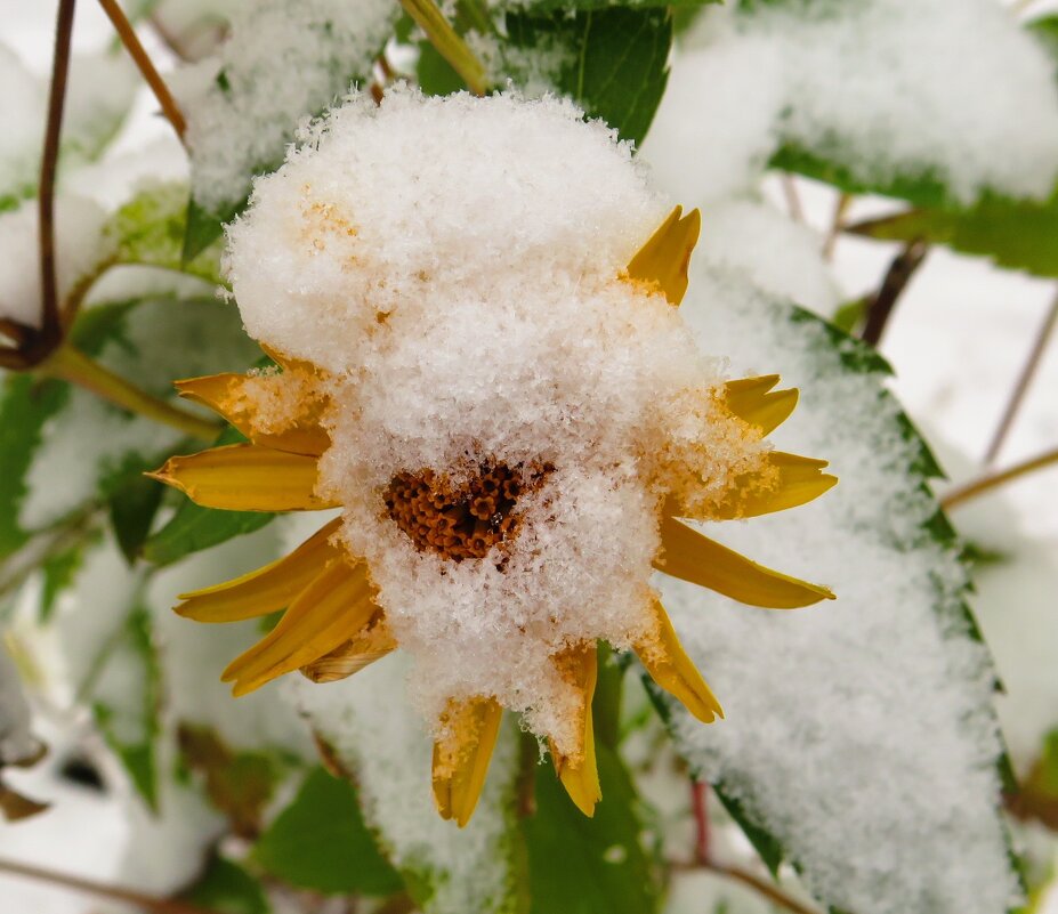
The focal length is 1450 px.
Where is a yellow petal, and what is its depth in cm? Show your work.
Location: (245, 478)
Endpoints: (147, 474), (334, 506)
Span in pixels = √((334 − 147)² + (506 − 474)²) = 190 px
True span ≈ 1.7 cm
Distance from the camera = focal length × true span / span in pixels = 1450 × 1.7 / 190 = 13.0 cm
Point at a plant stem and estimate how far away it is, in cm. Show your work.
Location: (122, 393)
Endpoints: (49, 358), (216, 436)
Span in pixels = √((216 − 49)² + (436 − 358)²) = 184 px
True span ≈ 2.2 cm
Distance from the camera = focal length × true span / span in pixels = 1450 × 2.2 / 184 = 17.3 cm
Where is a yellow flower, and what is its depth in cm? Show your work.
Location: (487, 532)
Endpoints: (186, 596), (834, 482)
Span in pixels = √((834 − 186)² + (596 − 482)²) = 658 px
True span ≈ 5.6 cm
Distance from the camera = focal length × true span / span in pixels = 1450 × 5.6 / 658 = 12.3 cm
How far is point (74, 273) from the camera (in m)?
0.16
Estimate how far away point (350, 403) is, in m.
0.12
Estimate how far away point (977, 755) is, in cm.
14.0
